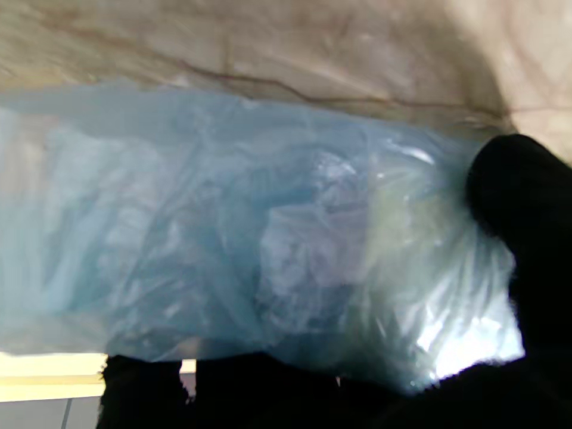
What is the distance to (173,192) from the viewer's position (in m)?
0.083

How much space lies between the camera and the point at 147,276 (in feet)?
0.272

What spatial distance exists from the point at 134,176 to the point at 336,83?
0.186ft

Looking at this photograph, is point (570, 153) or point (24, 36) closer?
point (24, 36)

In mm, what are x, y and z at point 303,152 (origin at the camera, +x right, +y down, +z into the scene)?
(4, -16, 82)

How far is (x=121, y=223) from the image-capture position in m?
0.083

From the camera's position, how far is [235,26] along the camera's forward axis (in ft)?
0.230

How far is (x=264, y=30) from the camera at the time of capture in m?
0.070

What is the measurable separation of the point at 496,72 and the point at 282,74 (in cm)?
5.0

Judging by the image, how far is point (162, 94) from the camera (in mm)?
87

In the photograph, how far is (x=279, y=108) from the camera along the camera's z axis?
0.278 ft

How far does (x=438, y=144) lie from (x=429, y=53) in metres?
0.025

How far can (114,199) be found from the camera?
0.084 meters

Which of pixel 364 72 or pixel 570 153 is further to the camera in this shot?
pixel 570 153

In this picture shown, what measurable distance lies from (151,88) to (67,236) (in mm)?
44

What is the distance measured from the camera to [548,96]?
0.079 metres

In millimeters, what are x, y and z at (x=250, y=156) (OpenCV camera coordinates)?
(-9, -15, 82)

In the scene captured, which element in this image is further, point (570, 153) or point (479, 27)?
point (570, 153)

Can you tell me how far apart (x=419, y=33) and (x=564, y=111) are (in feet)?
0.160

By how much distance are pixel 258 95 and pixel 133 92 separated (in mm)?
34

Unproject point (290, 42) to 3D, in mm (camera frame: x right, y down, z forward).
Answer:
(1, -38, 72)
